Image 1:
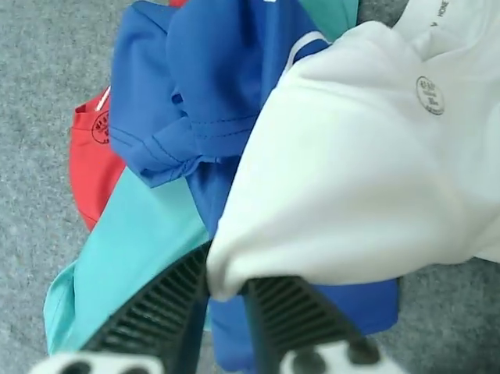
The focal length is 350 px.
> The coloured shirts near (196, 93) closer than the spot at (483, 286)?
Yes
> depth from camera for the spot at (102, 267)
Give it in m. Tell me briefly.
Depth: 0.247 meters.
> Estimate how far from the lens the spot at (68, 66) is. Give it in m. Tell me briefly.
The depth is 0.301 meters.
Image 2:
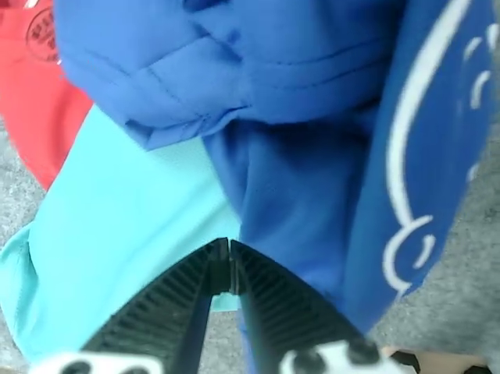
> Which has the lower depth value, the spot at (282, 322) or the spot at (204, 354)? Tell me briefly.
The spot at (282, 322) is the nearer one.
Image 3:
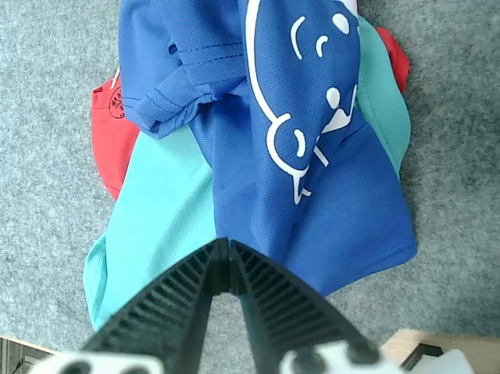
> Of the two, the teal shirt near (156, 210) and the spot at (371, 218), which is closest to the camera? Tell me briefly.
The spot at (371, 218) is closest.
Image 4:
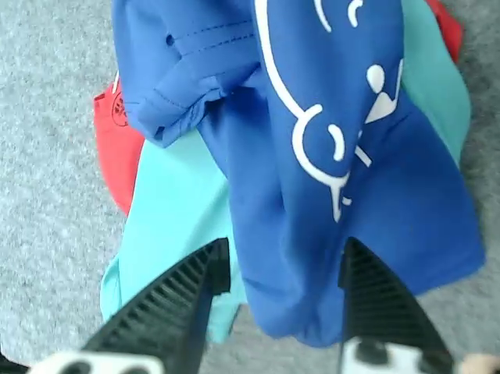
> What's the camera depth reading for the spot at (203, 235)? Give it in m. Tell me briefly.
Depth: 0.192 meters.
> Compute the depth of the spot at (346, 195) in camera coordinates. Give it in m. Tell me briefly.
That's 0.156 meters.
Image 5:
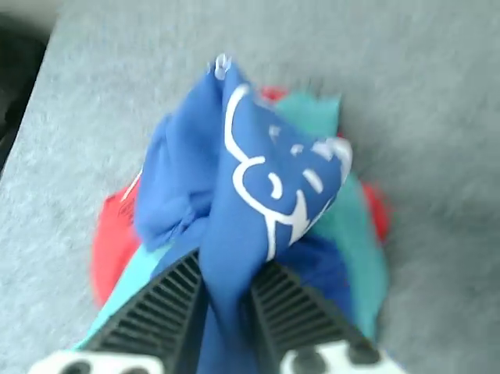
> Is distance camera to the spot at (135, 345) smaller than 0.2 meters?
Yes
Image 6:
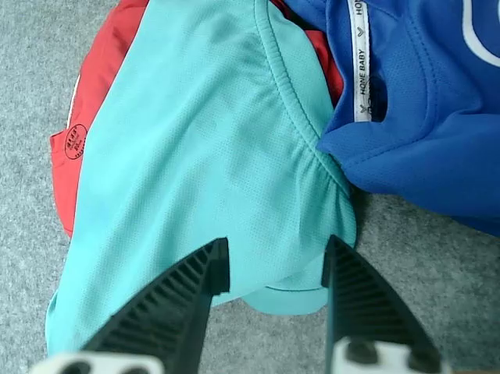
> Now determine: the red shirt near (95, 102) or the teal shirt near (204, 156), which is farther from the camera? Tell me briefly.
It's the red shirt.
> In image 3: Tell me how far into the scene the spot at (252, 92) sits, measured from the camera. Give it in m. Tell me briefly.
Somewhere near 0.153 meters.
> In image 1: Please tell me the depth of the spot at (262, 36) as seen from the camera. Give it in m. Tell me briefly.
Around 0.154 meters.
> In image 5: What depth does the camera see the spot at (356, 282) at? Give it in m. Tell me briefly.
0.223 meters, roughly.
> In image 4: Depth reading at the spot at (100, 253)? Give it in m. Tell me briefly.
Close to 0.308 meters.
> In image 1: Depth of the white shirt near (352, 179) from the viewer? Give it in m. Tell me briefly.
Around 0.115 meters.
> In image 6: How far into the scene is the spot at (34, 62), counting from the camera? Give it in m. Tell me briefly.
Estimated at 0.346 meters.
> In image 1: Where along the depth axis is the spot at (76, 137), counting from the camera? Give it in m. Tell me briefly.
Estimated at 0.280 meters.
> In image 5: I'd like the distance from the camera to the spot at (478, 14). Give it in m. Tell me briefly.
0.287 meters.
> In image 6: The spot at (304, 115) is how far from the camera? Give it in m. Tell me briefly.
That's 0.186 meters.
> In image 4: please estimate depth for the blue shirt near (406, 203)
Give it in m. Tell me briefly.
About 0.162 meters from the camera.
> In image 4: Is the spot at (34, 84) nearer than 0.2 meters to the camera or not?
No
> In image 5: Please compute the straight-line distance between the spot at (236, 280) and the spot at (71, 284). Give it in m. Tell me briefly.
It's about 0.286 meters.
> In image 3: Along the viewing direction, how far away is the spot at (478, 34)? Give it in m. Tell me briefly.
That's 0.227 meters.
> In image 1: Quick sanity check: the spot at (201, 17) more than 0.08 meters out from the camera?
Yes
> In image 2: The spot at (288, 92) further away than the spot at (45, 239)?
No
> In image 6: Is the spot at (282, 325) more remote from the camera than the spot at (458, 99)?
Yes
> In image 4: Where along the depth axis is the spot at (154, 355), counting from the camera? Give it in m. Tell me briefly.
The spot at (154, 355) sits about 0.077 meters away.
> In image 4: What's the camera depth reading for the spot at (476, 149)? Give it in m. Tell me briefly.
Maybe 0.197 meters.
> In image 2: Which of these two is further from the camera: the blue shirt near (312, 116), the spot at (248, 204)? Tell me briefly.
The more distant is the spot at (248, 204).
